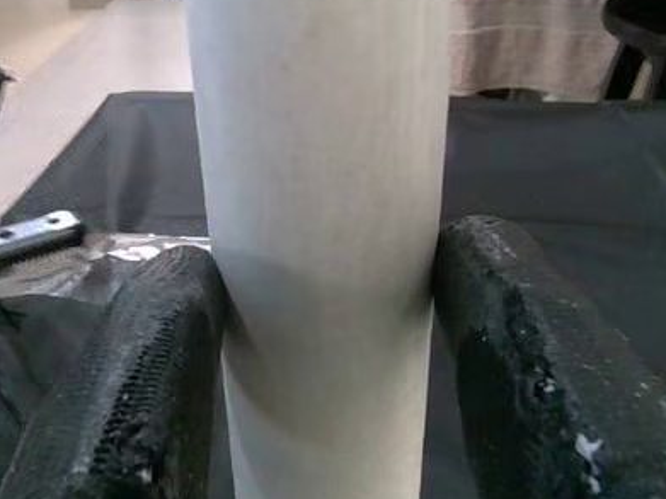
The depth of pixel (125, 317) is 8 cm.
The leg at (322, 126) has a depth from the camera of 8 cm.
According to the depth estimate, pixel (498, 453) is 7 cm from the camera.
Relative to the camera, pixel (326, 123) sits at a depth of 8 cm.
